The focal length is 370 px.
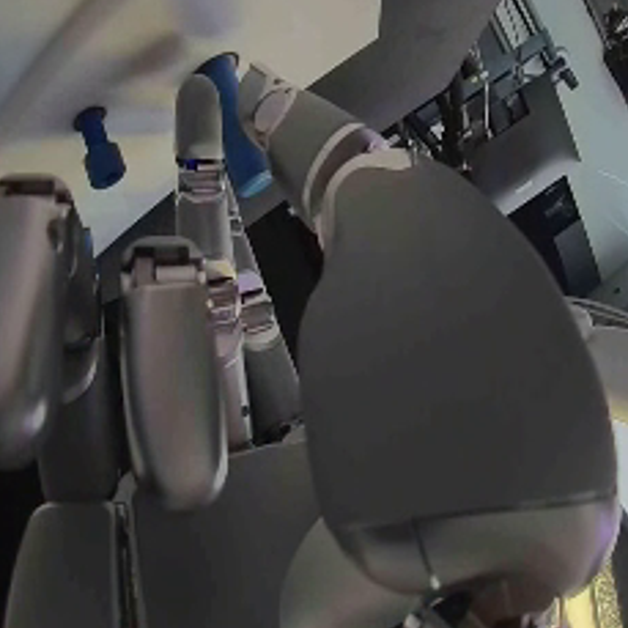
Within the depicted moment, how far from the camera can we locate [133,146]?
5.58 inches

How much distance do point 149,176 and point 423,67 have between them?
1.042ft

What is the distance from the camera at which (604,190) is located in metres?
2.39

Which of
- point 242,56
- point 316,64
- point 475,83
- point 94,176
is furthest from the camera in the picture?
point 475,83

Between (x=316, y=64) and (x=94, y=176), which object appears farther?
(x=316, y=64)

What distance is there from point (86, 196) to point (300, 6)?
12.3 centimetres

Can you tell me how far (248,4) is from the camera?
10.5 centimetres

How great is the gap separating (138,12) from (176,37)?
0.02 meters

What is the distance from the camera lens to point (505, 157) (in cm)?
130.8

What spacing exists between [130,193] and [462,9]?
28.2 cm

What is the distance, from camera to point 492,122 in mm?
1299

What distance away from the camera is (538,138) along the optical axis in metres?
1.24

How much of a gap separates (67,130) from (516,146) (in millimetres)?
1559

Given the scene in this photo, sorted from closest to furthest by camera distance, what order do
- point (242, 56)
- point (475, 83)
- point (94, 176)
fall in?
point (94, 176), point (242, 56), point (475, 83)

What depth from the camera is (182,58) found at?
0.11m

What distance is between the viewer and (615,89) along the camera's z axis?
2.13 m

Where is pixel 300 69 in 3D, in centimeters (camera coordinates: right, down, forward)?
(-0.8, -10.9, 18.7)

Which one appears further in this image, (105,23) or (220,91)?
(220,91)

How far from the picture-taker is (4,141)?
8.4 centimetres

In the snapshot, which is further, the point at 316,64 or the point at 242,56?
the point at 316,64

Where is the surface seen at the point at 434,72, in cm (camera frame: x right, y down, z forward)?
(15.8, -24.5, 41.6)

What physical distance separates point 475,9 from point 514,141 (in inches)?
49.41

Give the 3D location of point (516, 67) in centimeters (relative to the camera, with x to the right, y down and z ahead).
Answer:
(83.7, -77.0, 121.3)
